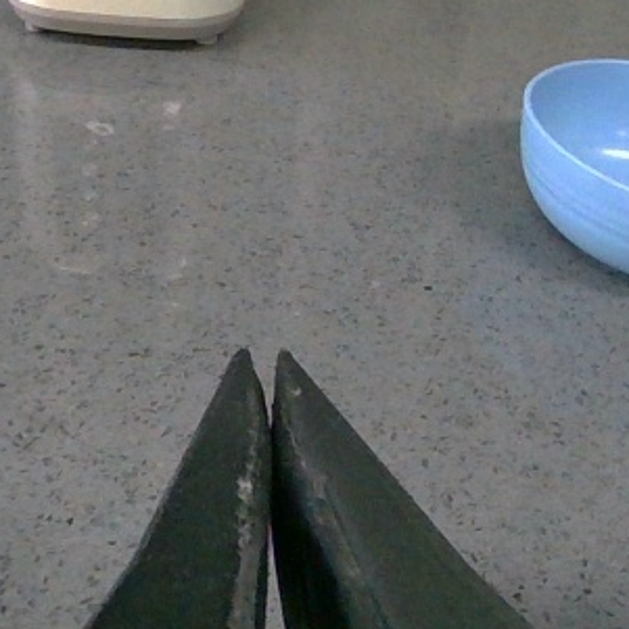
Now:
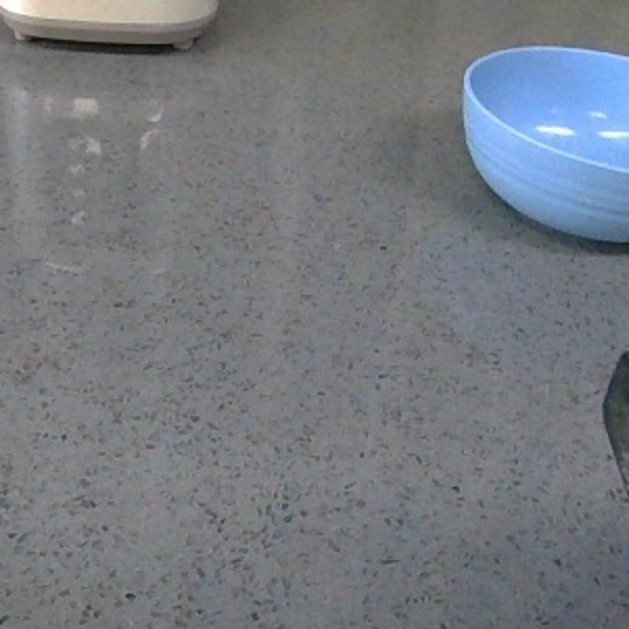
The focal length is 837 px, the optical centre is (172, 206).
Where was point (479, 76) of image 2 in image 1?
[539, 93]
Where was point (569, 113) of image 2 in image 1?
out of view
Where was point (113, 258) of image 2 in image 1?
[128, 295]
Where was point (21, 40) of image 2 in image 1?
[32, 32]
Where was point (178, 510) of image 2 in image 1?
hidden
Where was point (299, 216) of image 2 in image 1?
[334, 247]
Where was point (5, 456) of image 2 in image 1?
[2, 545]
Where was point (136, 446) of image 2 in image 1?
hidden
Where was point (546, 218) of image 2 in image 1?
[611, 260]
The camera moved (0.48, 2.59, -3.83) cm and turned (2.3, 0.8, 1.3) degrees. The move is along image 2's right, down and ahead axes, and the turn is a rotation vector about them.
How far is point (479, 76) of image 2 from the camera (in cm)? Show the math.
Same point in image 1: (539, 93)
Lens distortion: small
Corrected for the turn = (539, 93) rotated by (-2.3, -0.8, -1.3) degrees = (521, 120)
Parallax in y = 120 - 76 = 44 px
Pixels from centre = 120 - 206 = -86 px
Depth = (focal length * move down - pixels from centre * move ahead) / parallax = (837 * 2.59 - (-86) * (-3.83)) / 44 = (2167.83 - 329.38) / 44 = 1838.45 / 44 = 41.8 cm
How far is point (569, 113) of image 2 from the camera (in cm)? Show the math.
Same point in image 1: out of view, so can't triangulate
Estimated depth: about 44.4 cm
